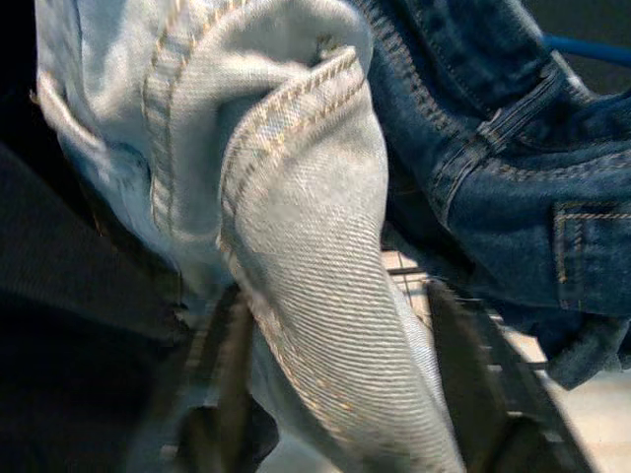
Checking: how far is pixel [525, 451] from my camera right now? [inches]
2.6 in.
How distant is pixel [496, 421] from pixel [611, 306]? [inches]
6.5 in.
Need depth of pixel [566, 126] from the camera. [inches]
8.0 in.
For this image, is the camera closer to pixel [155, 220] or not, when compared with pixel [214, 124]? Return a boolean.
False
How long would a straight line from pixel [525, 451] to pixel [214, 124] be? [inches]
3.4 in.
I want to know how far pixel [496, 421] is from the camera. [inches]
2.7 in.
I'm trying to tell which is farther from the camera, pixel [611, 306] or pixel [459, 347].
Pixel [611, 306].
